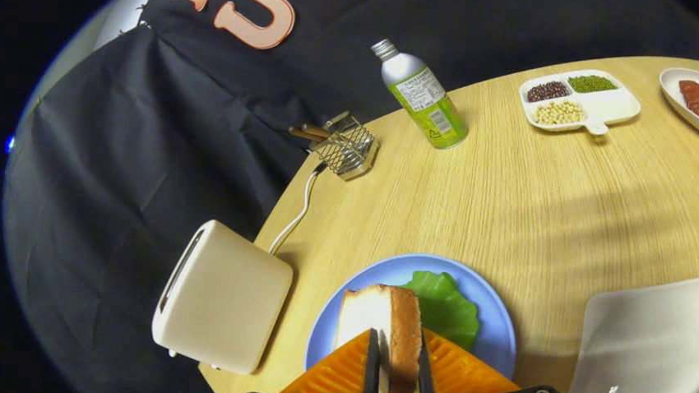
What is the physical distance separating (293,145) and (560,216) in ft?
3.337

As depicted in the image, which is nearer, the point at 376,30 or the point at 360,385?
the point at 360,385

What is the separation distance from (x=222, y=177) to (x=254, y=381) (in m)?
0.862

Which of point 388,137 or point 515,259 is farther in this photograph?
point 388,137

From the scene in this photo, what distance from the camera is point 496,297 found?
0.478ft

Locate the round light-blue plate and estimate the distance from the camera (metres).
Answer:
(494,320), 0.146 metres

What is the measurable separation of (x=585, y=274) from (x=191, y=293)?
1.329 feet

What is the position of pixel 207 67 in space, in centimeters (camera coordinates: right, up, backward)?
(-60.1, 61.0, -86.6)

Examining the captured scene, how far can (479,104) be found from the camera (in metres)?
0.397

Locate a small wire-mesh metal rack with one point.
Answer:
(345,148)

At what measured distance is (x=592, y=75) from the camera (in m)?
0.231

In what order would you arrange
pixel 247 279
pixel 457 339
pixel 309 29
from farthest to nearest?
pixel 309 29
pixel 247 279
pixel 457 339

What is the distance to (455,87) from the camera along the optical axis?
567 millimetres

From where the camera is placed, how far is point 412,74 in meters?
0.297

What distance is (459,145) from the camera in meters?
0.351

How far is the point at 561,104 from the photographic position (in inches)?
9.57

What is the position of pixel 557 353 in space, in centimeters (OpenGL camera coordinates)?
(13.5, -11.8, -10.9)

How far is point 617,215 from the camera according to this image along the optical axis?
136 mm

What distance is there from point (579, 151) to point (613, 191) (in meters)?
0.071
